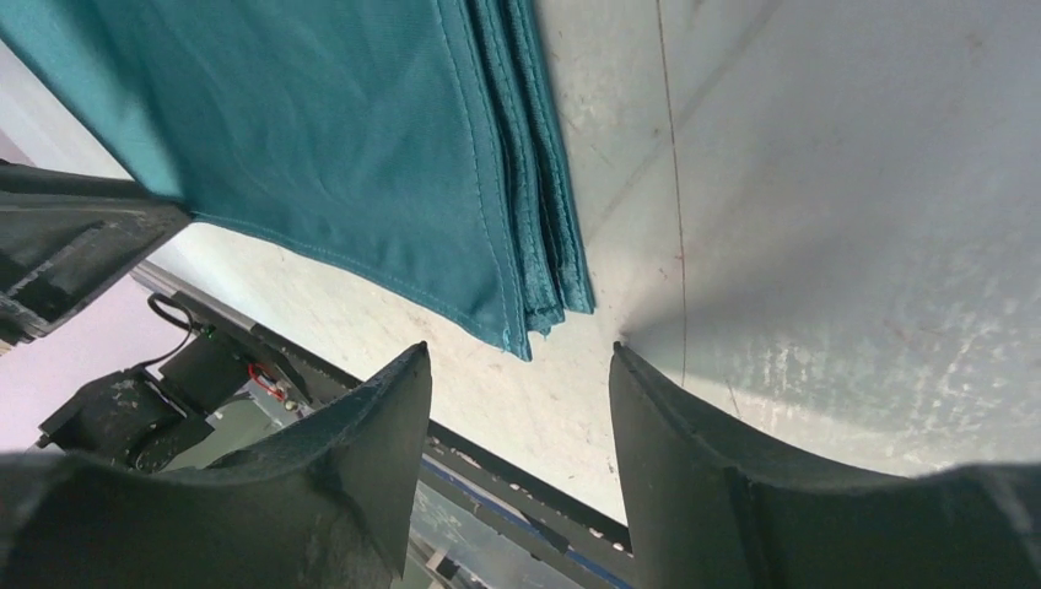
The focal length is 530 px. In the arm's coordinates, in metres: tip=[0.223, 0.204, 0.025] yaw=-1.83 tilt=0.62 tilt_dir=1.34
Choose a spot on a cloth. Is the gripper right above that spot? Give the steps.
Cloth: at (341, 123)
Spot straight below the gripper: (540, 329)
Offset right in the image ≈ -0.071 m
Offset up in the image ≈ 0.040 m
Image right, in the arm's axes = (cos(yaw), sin(yaw)) = (cos(-1.83), sin(-1.83)) = (-0.256, -0.967)
Image up, in the arm's axes = (-sin(yaw), cos(yaw)) = (0.967, -0.256)
Move = offset right × image right + offset up × image up = -0.071 × (-0.256, -0.967) + 0.040 × (0.967, -0.256) = (0.057, 0.058) m
Target = tip + move = (0.223, 0.204) + (0.057, 0.058) = (0.280, 0.262) m
Length of the move = √(0.057² + 0.058²) = 0.081 m
Lined up (within 0.02 m)? 0.081 ≥ 0.02, so no
